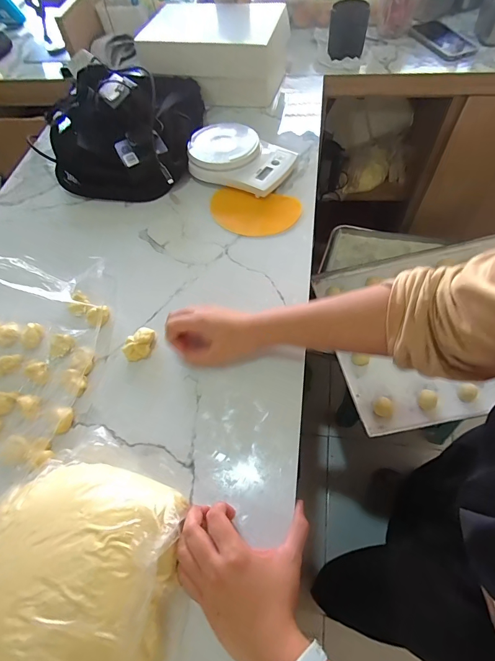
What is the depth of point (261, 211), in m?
0.571
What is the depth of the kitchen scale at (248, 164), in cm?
61.6
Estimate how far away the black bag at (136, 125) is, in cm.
65.9
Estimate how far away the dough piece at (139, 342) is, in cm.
46.0
